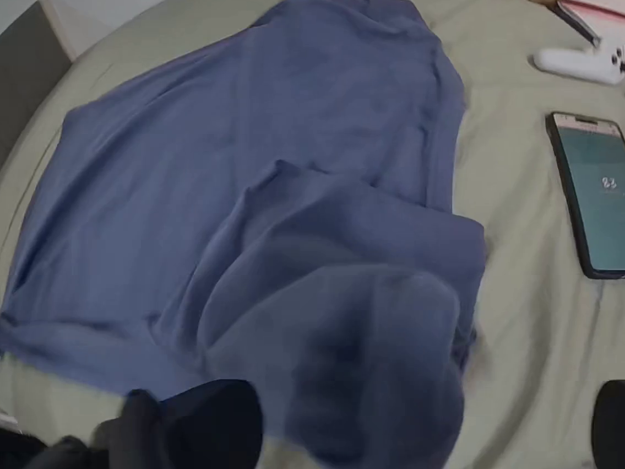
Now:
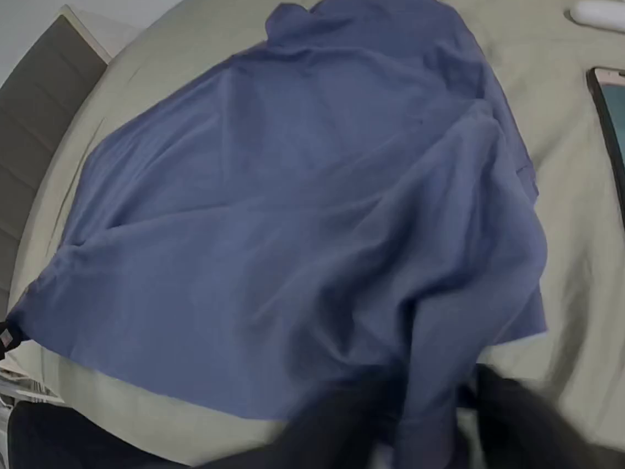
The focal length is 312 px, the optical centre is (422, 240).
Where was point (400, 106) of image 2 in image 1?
[373, 138]
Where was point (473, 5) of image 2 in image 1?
[444, 45]
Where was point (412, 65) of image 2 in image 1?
[386, 100]
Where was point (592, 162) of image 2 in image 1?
[550, 199]
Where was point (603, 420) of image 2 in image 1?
[567, 432]
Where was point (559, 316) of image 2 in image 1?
[525, 337]
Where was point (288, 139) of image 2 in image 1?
[261, 161]
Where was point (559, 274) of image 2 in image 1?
[521, 299]
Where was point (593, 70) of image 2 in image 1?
[552, 114]
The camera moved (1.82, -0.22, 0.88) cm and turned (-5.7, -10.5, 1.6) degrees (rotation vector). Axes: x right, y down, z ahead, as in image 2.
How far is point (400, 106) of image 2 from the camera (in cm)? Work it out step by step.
Match in image 1: (373, 138)
Lens distortion: too large to triangulate
Depth ≈ 21.7 cm
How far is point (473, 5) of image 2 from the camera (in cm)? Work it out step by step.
Match in image 1: (444, 45)
Lens distortion: too large to triangulate
Depth ≈ 27.0 cm
